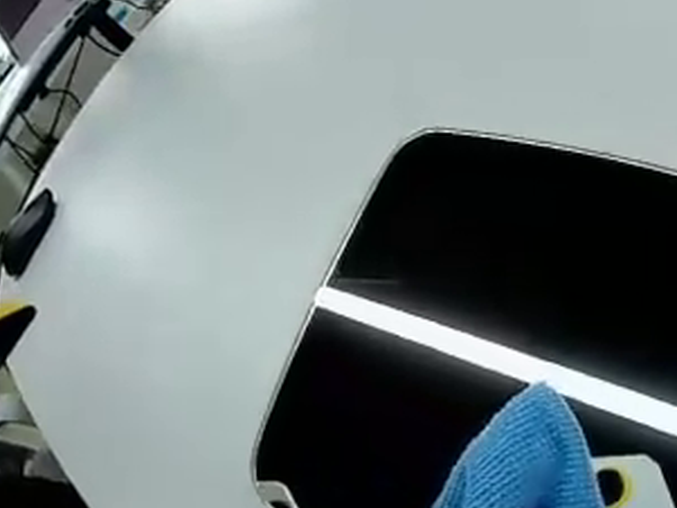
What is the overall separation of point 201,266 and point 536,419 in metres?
0.19

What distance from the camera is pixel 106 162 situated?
40.0 centimetres

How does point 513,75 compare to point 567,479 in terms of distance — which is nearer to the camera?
point 567,479

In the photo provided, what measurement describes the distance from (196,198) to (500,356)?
205 millimetres

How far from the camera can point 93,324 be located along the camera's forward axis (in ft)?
0.93

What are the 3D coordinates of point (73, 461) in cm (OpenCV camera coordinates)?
(-17.4, 11.2, 24.2)

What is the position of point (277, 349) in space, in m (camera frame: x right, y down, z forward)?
(-0.025, 0.038, 0.191)

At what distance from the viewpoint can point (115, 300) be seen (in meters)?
0.28

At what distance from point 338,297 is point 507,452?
97mm

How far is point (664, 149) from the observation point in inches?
5.69

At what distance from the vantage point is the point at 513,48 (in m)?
0.21

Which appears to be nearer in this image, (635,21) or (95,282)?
(635,21)

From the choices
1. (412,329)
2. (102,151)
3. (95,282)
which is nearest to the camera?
(412,329)

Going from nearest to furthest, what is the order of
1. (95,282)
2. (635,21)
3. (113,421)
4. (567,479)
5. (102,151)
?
1. (567,479)
2. (635,21)
3. (113,421)
4. (95,282)
5. (102,151)

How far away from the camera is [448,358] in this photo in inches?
5.74

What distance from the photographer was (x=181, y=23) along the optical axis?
0.52 m

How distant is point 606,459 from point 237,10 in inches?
18.69

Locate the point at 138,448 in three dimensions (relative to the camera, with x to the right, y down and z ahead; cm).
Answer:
(-10.7, 8.9, 21.2)

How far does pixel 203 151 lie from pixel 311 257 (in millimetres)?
142

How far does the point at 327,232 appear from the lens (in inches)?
8.12

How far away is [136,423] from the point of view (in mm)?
220

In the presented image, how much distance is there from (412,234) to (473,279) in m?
0.03

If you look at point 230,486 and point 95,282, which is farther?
point 95,282
